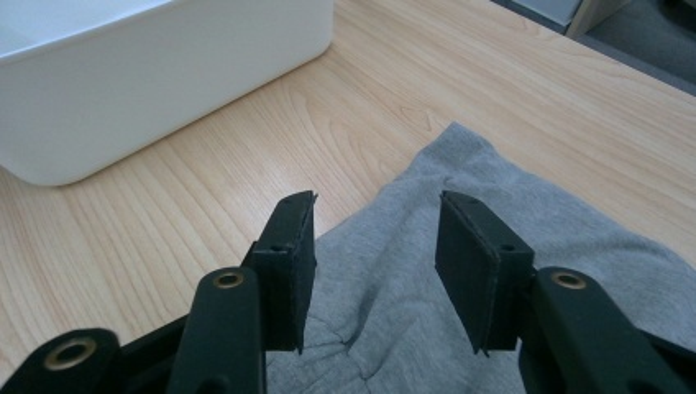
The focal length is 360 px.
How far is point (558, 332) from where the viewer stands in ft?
0.185

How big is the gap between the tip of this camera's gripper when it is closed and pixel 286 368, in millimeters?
63

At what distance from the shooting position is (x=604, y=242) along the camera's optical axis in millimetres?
166

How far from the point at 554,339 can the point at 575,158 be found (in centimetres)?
23.6

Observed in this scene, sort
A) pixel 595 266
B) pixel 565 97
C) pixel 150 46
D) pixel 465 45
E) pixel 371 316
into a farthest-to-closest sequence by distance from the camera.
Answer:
pixel 465 45, pixel 565 97, pixel 150 46, pixel 595 266, pixel 371 316

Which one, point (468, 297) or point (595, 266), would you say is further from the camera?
point (595, 266)

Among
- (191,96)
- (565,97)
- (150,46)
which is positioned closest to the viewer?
(150,46)

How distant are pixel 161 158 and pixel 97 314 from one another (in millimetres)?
109

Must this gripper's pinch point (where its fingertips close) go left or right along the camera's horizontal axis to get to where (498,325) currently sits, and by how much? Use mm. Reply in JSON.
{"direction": "right", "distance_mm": 23}

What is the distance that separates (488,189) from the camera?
0.191 meters

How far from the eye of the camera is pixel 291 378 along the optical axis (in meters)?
0.129

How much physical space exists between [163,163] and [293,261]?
21.5cm

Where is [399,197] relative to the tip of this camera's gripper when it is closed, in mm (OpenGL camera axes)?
(18, 6, -68)

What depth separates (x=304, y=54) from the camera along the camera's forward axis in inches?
11.71

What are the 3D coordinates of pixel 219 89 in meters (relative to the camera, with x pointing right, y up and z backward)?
(-0.094, 0.079, -0.262)

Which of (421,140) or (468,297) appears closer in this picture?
(468,297)

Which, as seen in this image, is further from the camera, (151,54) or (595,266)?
(151,54)

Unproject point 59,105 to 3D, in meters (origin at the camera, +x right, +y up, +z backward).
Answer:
(-0.159, 0.050, -0.196)

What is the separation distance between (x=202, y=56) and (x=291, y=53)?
76 millimetres

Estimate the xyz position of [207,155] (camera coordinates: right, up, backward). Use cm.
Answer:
(-9.9, 3.0, -25.4)

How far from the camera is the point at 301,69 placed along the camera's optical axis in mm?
306

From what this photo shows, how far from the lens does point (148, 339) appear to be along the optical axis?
0.208 ft

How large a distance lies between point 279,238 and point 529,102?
0.892 ft

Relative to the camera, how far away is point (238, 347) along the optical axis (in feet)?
0.172

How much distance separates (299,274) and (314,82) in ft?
0.805

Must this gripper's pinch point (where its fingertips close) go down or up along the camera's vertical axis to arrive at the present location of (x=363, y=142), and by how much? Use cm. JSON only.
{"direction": "up", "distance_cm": 4.6}

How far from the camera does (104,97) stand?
20.9cm
